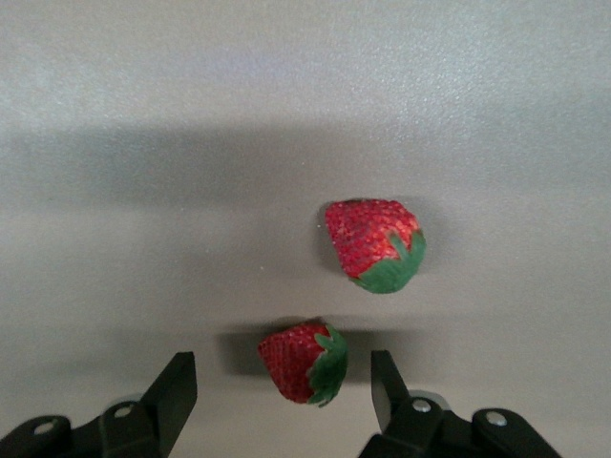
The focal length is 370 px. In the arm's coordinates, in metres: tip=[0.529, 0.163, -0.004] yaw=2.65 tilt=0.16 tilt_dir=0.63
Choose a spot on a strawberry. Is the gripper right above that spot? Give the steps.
Strawberry: pixel (305, 361)
Going straight down, the gripper lands at: (283, 364)
Gap right in the image ≈ 0.012 m
Gap up in the image ≈ 0.018 m
Image right, in the arm's axes = (cos(yaw), sin(yaw)) = (cos(2.65), sin(2.65)) = (-0.882, 0.472)
Image up, in the arm's axes = (-sin(yaw), cos(yaw)) = (-0.472, -0.882)
Move = gap right × image right + gap up × image up = 0.012 × (-0.882, 0.472) + 0.018 × (-0.472, -0.882) = (-0.019, -0.010) m
Target = tip + move = (0.529, 0.163) + (-0.019, -0.010) = (0.510, 0.153) m
Length of the move = √((-0.019)² + (-0.010)²) = 0.021 m
Lined up (within 0.02 m)? 0.021 ≥ 0.02, so no
